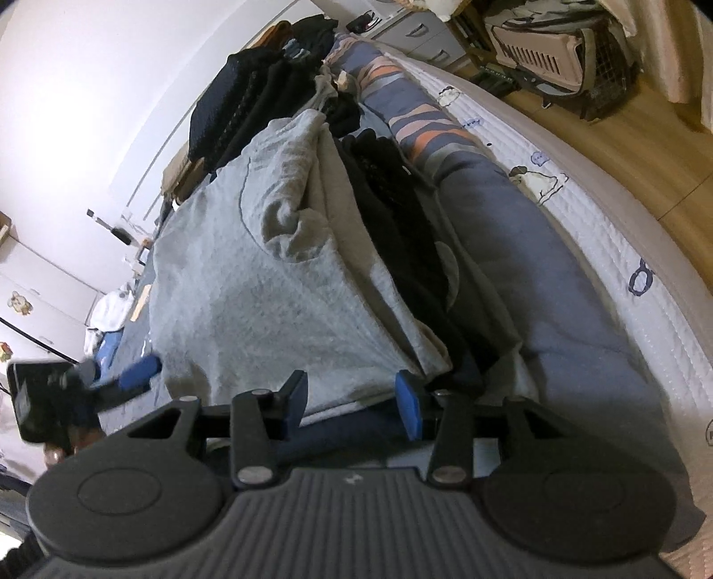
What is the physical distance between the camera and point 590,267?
0.18 metres

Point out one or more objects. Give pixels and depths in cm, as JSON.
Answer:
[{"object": "pet carrier", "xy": [548, 48], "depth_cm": 57.2}, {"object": "blue blanket", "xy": [534, 267], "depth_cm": 18.4}]

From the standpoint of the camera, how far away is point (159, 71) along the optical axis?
1261mm

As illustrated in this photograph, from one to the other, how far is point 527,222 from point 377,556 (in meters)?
0.22

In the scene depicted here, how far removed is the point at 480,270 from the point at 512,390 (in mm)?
87

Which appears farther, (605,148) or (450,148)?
(605,148)

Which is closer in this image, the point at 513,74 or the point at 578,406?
the point at 578,406

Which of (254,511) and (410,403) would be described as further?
(410,403)

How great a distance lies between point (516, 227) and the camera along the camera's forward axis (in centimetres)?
20.6

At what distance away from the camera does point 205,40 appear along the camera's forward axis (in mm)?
1201

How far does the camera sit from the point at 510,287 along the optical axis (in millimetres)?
189

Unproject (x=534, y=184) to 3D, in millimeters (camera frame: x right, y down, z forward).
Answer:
(158, -98, 243)

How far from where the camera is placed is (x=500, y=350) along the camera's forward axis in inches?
6.86

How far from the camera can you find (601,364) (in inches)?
5.10

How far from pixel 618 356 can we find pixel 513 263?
0.303 ft

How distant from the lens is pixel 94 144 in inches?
57.80

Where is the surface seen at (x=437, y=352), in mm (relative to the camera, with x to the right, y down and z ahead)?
(35, 23, 133)

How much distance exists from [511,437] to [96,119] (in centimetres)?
236.5
